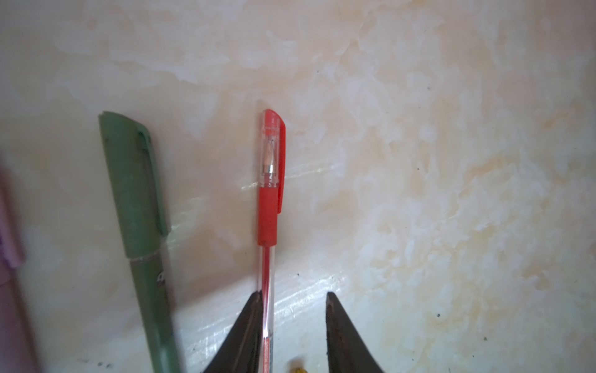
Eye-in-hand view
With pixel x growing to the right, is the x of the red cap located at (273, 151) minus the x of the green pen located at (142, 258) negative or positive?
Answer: positive
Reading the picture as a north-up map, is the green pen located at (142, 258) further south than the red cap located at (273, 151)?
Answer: yes
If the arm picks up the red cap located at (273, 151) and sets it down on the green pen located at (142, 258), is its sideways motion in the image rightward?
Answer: no
